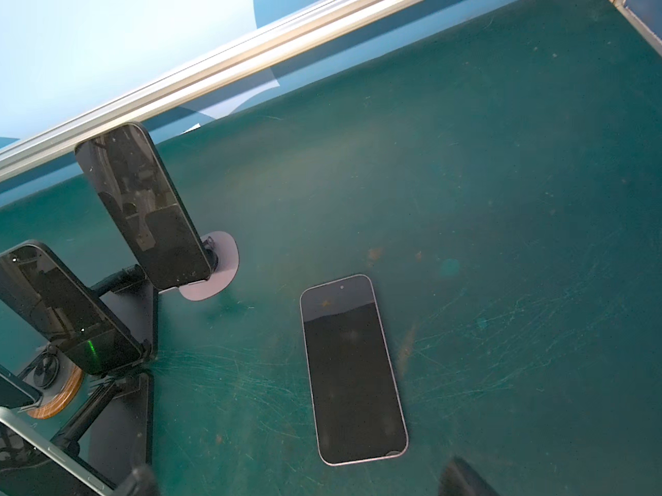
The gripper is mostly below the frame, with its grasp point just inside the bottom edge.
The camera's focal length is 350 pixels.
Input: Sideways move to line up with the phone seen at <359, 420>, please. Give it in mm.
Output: 57 mm right
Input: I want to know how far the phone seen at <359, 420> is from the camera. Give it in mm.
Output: 280 mm
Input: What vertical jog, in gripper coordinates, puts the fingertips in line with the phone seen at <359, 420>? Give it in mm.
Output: 130 mm down
